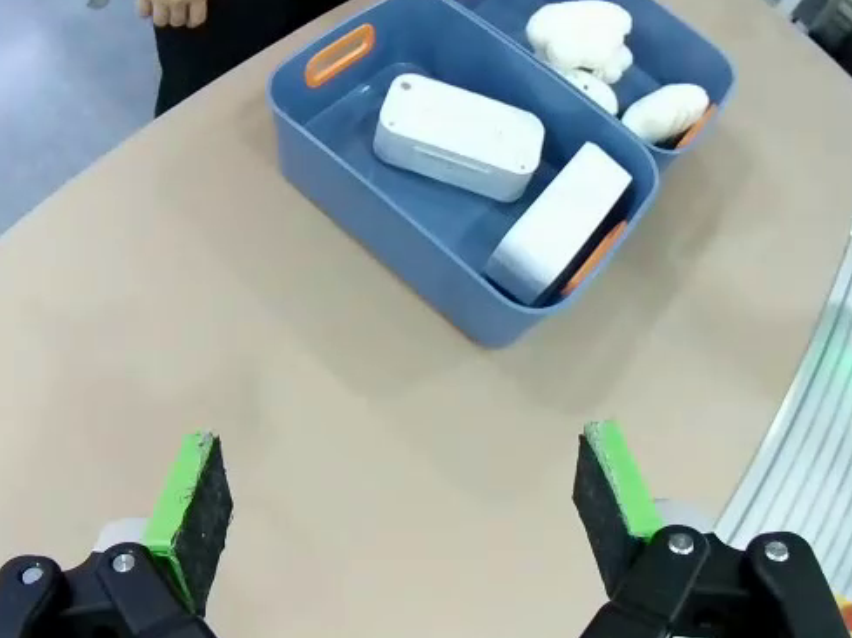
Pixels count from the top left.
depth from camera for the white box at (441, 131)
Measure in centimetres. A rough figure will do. 50 centimetres.
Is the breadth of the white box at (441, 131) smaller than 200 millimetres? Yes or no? Yes.
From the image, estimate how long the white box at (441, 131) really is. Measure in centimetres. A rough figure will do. 14 centimetres.
